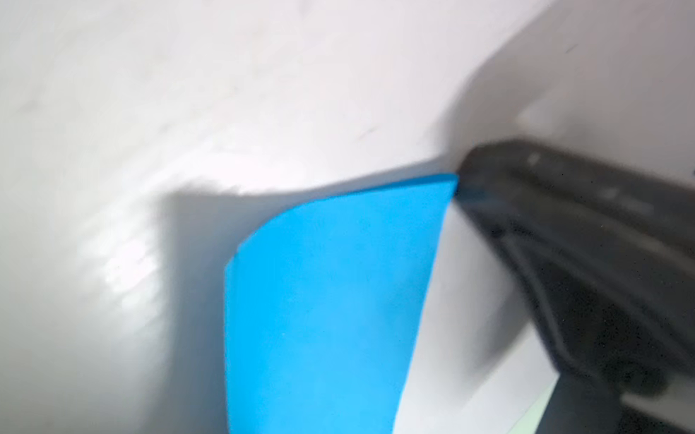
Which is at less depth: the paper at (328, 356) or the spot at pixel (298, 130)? the spot at pixel (298, 130)
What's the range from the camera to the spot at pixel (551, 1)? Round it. 10 cm
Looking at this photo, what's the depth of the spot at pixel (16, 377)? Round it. 5 cm
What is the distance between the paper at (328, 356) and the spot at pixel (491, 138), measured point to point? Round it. 5 cm
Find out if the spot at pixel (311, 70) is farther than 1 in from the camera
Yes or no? yes
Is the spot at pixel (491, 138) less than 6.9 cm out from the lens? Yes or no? no
